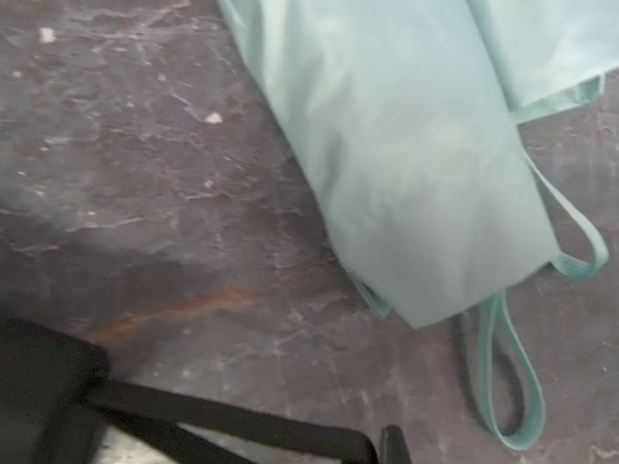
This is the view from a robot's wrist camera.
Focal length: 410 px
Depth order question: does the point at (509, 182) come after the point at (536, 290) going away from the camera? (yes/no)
no
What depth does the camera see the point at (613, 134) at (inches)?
6.6
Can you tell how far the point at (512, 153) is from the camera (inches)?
4.8
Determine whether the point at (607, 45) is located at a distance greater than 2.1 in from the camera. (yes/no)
yes
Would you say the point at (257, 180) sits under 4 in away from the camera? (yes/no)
no
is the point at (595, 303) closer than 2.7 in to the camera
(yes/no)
no
